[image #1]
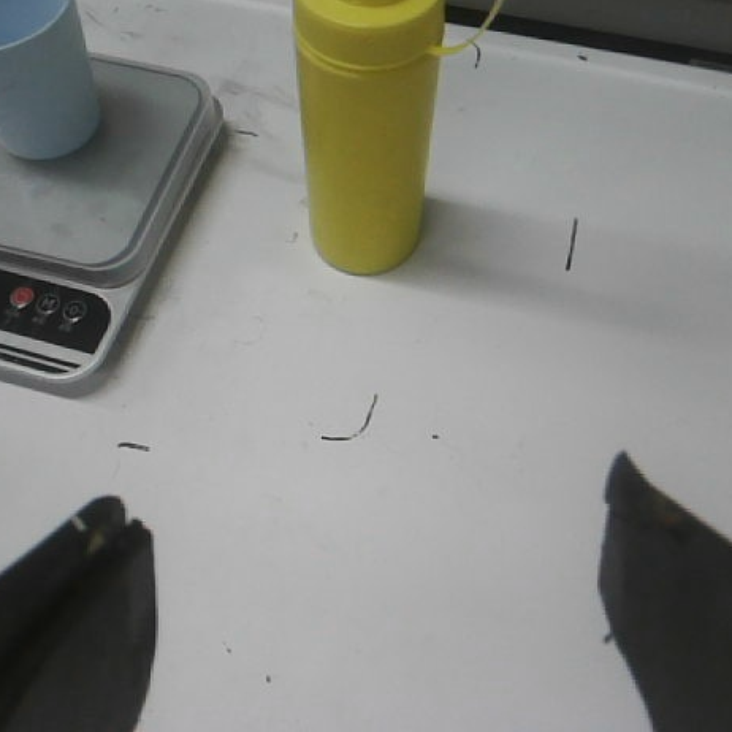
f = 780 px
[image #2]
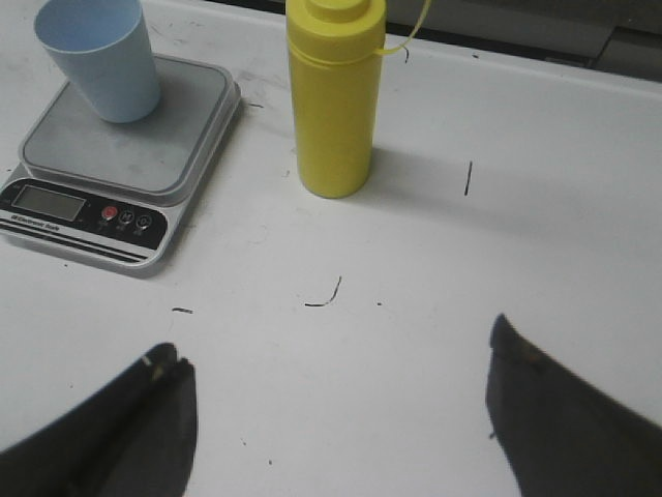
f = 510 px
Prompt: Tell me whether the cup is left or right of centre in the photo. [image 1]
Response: left

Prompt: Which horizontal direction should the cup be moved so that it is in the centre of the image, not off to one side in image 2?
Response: right

